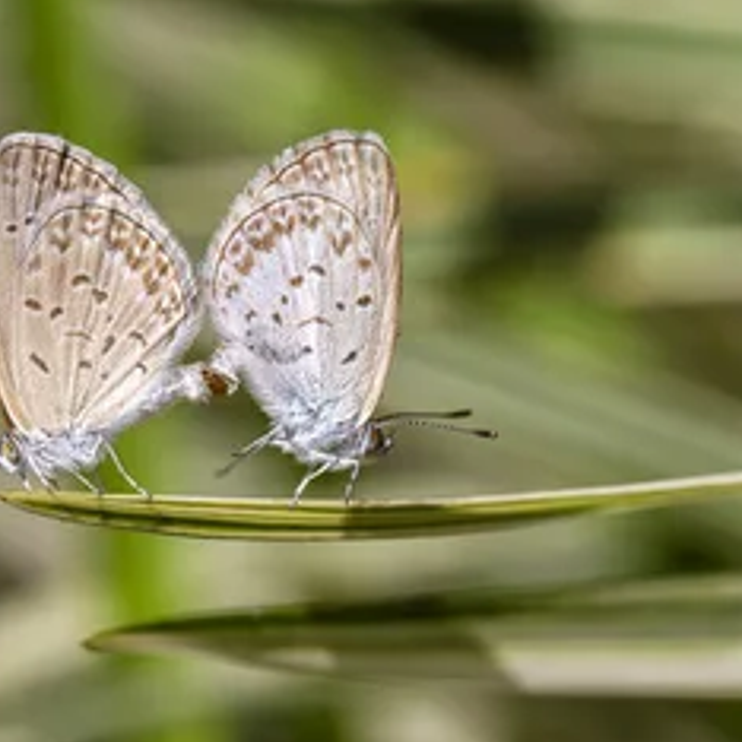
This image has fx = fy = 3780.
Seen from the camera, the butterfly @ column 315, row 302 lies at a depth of fifteen centimetres.
